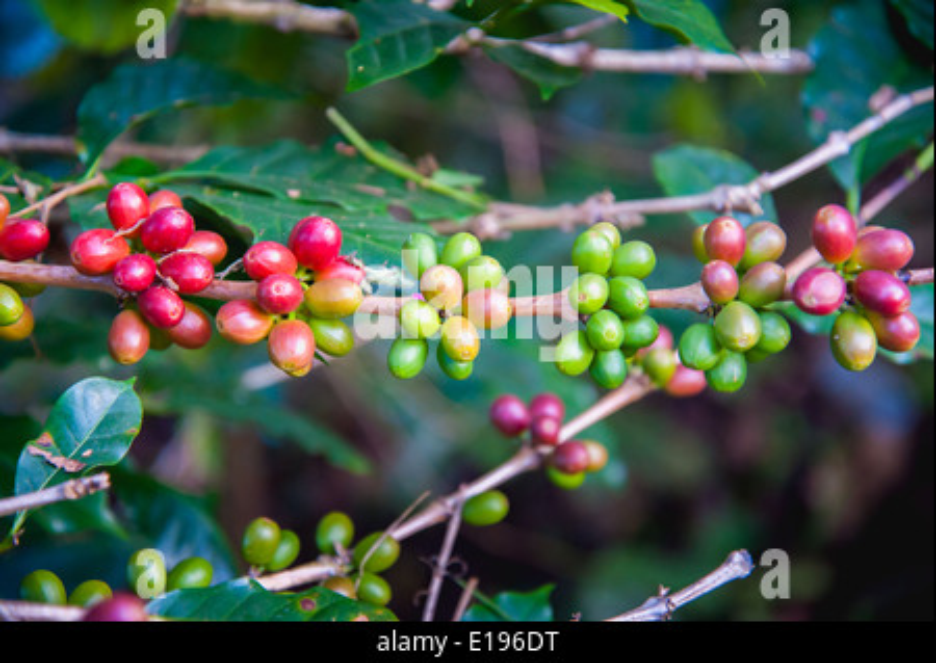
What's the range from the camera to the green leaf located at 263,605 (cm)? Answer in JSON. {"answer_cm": 24.9}
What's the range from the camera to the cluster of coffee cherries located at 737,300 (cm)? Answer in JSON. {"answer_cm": 26.7}
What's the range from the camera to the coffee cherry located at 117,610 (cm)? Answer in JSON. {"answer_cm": 22.3}
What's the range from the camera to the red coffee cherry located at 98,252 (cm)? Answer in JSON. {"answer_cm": 25.1}
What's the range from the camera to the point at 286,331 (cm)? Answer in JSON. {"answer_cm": 25.2}
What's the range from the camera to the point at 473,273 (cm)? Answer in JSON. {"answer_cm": 26.3}
